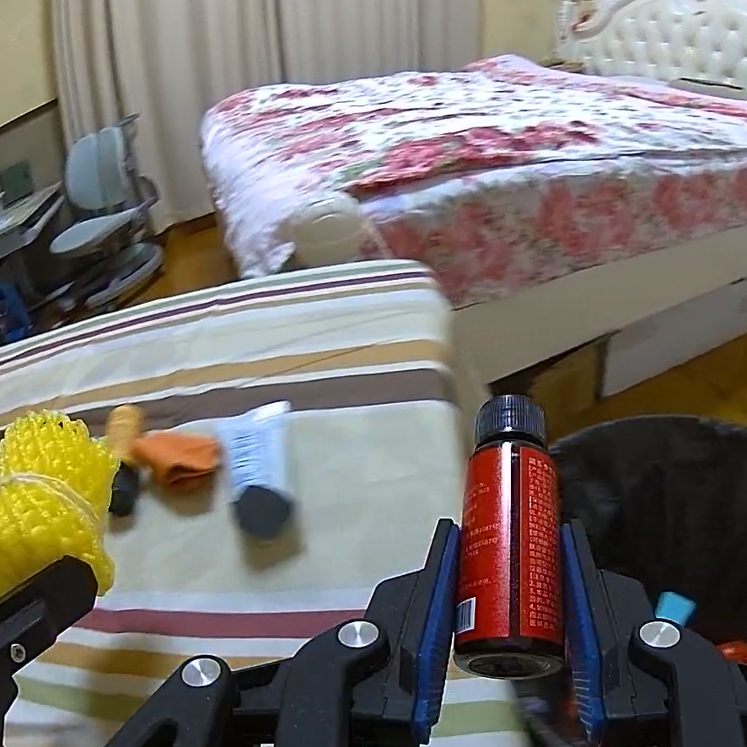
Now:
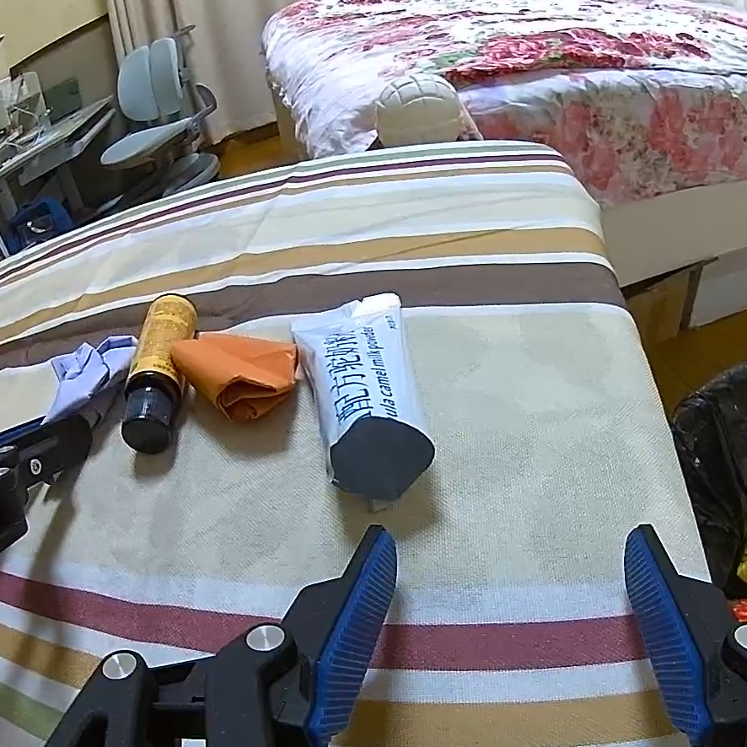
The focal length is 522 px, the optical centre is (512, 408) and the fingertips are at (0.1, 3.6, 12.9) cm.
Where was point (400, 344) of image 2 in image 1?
[283, 438]
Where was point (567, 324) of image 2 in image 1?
[400, 418]
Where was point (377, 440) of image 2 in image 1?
[256, 500]
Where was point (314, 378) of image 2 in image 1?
[226, 463]
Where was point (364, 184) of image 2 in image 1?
[272, 307]
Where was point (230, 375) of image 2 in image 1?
[172, 462]
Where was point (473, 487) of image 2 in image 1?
[325, 529]
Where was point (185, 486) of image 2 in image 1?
[145, 536]
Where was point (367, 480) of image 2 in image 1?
[254, 525]
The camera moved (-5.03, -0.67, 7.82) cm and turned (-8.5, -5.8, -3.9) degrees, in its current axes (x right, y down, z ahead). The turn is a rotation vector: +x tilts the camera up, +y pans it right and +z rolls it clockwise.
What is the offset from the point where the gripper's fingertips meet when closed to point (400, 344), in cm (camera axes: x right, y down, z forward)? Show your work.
Same point in image 1: (283, 438)
Lens distortion: too large to triangulate
Estimated depth ≈ 16.4 cm
Right of the camera = (x − centre x) × depth / focal length = (400 − 512) × 16.4 / 522 = -3.5 cm
Down from the camera = (y − centre y) × depth / focal length = (344 − 408) × 16.4 / 522 = -2.0 cm
From the fingertips = (right, down, depth) − fingertips = (-3.5, -2.0, 16.4) − (0.1, 3.6, 12.9) = (-3.6, -5.6, 3.5) cm
Is that point where the fingertips would close? no
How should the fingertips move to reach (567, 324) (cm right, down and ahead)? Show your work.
Same point in image 1: (400, 418)
Lens distortion: small
Corrected for the turn = (400, 418) rotated by (8.5, 5.8, 3.9) degrees = (456, 335)
Shift in x = 456 − 567 = -111 px
Pixels from centre = 456 − 512 = -56 px
Depth = (focal length × move right − pixels from centre × move ahead) / shift = (522 × (-5.03) − (-56) × 7.82) / (-111) = (-2625.66 − (-437.92)) / (-111) = -2187.74 / (-111) = 19.7 cm
Right of the camera = (x − centre x) × depth / focal length = (567 − 512) × 19.7 / 522 = 2.1 cm
Down from the camera = (y − centre y) × depth / focal length = (324 − 408) × 19.7 / 522 = -3.2 cm
From the fingertips = (right, down, depth) − fingertips = (2.1, -3.2, 19.7) − (0.1, 3.6, 12.9) = (2.0, -6.8, 6.8) cm
Is that point where the fingertips would close? no
